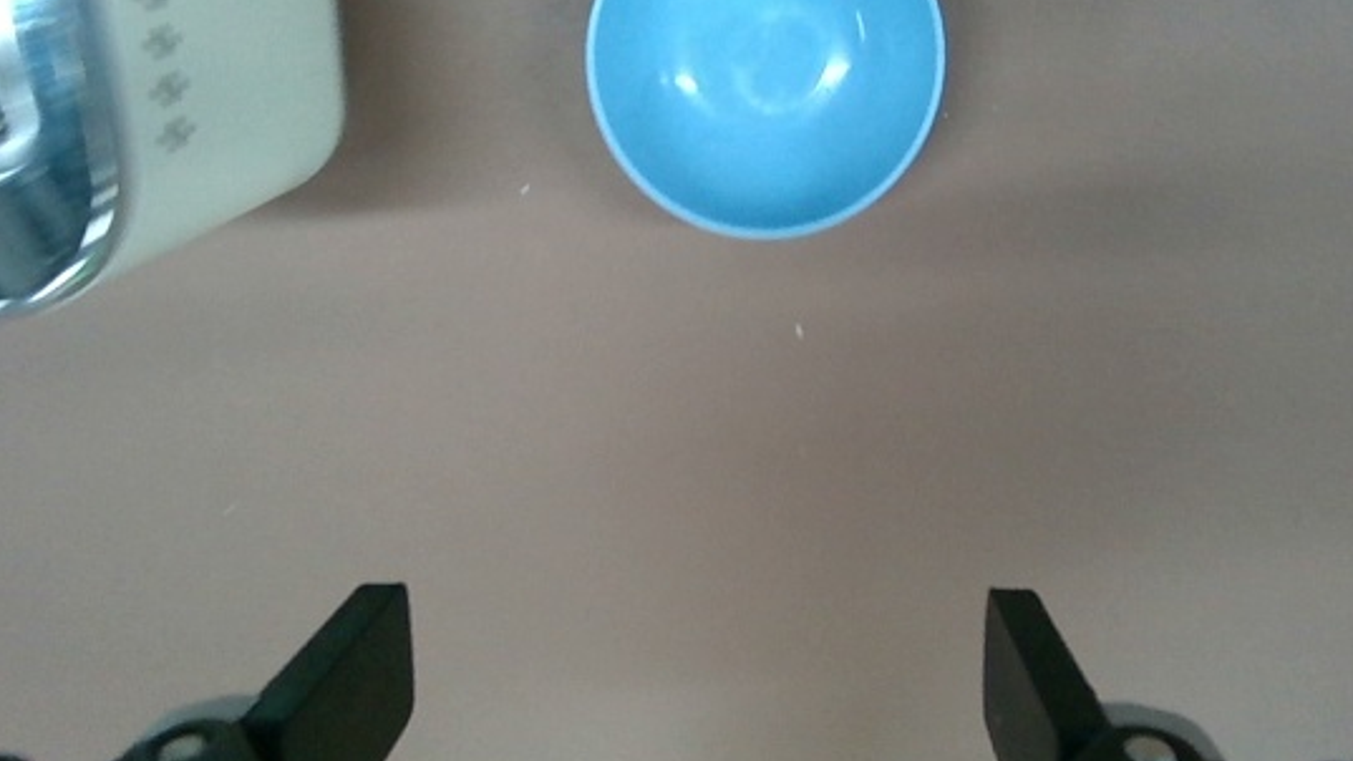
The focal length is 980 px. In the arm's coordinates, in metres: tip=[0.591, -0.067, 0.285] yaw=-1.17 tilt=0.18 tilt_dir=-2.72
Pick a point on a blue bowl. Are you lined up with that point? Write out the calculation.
Blue bowl: pixel (764, 26)
Spot straight below the gripper: (733, 242)
Error right in the image ~ 0.015 m
Error up in the image ~ 0.097 m
Image right, in the arm's axes = (cos(yaw), sin(yaw)) = (cos(-1.17), sin(-1.17)) = (0.390, -0.921)
Image up, in the arm's axes = (-sin(yaw), cos(yaw)) = (0.921, 0.390)
Move = error right * image right + error up * image up = 0.015 * (0.390, -0.921) + 0.097 * (0.921, 0.390) = (0.095, 0.024) m
New position = tip + move = (0.591, -0.067) + (0.095, 0.024) = (0.686, -0.043) m
Distance to move = sqrt(0.095**2 + 0.024**2) = 0.098 m
Lined up (within 0.02 m)? 0.098 >= 0.02, so no
